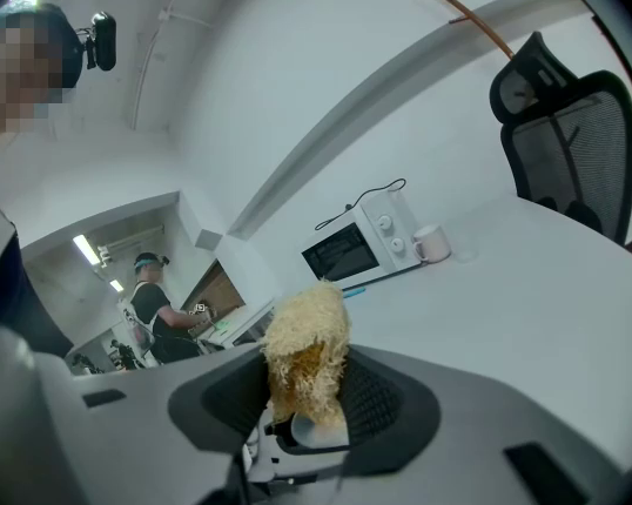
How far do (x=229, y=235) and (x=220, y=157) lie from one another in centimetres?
70.5

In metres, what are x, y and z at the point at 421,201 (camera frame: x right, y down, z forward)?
(0.533, -0.258, 0.821)

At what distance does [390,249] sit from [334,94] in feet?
2.573

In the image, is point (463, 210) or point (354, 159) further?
point (354, 159)

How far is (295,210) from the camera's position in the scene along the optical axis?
4.081 ft

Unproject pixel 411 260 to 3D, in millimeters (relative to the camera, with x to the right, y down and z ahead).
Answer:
(285, 22, 498)

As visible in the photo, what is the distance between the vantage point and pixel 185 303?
359.3cm

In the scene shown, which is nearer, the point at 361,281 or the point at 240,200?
the point at 361,281

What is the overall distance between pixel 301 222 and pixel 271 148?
53.1 cm

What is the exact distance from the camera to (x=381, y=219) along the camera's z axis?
1.600 feet

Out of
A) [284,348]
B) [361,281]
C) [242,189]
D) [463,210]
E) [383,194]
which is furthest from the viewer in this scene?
[242,189]

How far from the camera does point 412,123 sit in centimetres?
69.8

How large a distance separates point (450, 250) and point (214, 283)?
9.500ft

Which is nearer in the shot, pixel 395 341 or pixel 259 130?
pixel 395 341

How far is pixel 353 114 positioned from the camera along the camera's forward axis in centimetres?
81.4

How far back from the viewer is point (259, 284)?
159.5 cm

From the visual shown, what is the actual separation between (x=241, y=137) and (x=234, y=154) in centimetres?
14.3

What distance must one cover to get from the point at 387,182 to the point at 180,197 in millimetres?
1828

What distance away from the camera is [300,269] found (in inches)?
56.19

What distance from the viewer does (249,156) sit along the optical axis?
1.082 meters

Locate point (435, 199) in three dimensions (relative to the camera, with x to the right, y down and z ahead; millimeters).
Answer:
(591, -264, 780)

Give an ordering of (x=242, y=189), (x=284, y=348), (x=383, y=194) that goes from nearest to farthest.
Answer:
(x=284, y=348) → (x=383, y=194) → (x=242, y=189)

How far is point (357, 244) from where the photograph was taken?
22.60 inches
